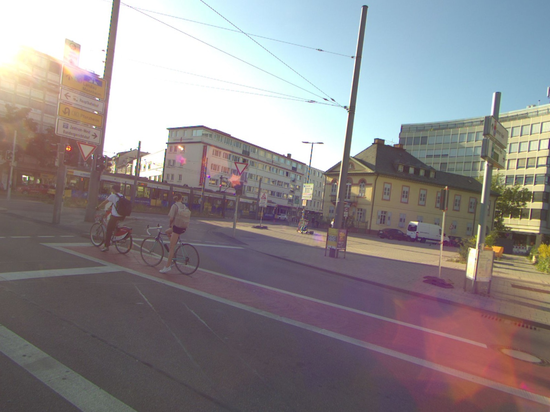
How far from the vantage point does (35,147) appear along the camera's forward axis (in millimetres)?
43006

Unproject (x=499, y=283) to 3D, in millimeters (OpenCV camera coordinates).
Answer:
(8266, 2773, 12802)

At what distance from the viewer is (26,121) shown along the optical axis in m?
42.9

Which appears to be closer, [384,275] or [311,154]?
[384,275]

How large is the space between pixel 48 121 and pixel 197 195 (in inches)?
1000

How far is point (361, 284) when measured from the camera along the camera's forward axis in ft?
31.8

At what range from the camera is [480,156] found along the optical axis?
920 centimetres

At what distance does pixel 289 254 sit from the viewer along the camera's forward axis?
47.7 feet

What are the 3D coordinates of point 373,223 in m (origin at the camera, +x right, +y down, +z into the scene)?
(14.64, 2.60, 51.47)

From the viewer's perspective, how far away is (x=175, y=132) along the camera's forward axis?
6957cm

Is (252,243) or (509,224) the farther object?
(509,224)

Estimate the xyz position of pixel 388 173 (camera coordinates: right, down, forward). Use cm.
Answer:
(1701, -461, 5181)

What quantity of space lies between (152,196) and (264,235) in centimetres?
2195

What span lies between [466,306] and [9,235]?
12.4 m

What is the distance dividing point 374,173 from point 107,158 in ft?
135

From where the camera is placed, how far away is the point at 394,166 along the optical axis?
5466 centimetres

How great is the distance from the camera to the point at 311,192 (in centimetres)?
3395

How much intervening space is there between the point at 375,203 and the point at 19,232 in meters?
47.3

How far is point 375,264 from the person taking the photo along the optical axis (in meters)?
14.2

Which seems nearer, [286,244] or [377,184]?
[286,244]

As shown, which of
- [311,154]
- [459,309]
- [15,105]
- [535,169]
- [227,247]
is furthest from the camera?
[535,169]

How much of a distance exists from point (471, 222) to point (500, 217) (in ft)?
61.4

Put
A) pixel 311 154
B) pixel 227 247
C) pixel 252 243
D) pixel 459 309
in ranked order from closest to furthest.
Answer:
pixel 459 309 → pixel 227 247 → pixel 252 243 → pixel 311 154
